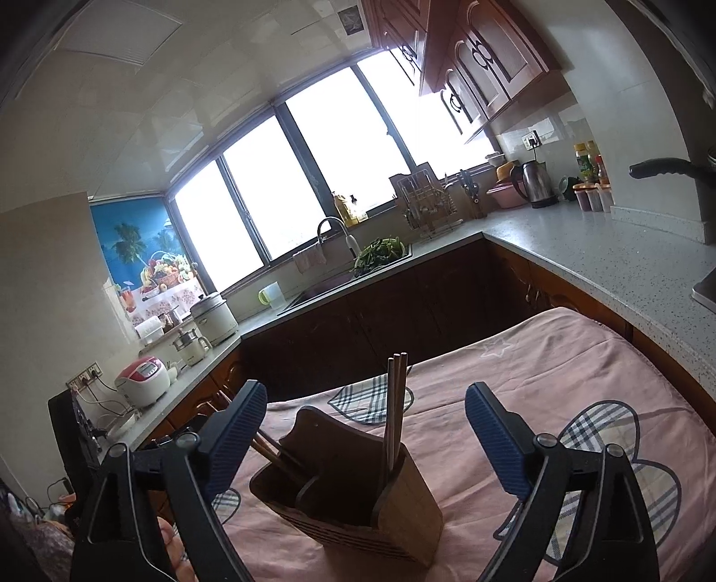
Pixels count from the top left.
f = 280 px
Measured from the camera, the surface at [490, 412] is three inches away.
The actual distance between the surface at [490, 412] and the surface at [432, 533] is close to eight inches.
Straight-line distance, the surface at [560, 196] to the surface at [185, 265]: one hundred nine inches.
The surface at [432, 533] sits seven inches from the camera.
A straight line from the surface at [368, 289] to the surface at [492, 323] would be twenty-five inches long.
In camera coordinates, the surface at [185, 265] has a depth of eighty-two inches.
The scene depth at the surface at [560, 196] is thirty-nine inches.
The depth of the surface at [368, 289] is fifty-one inches.
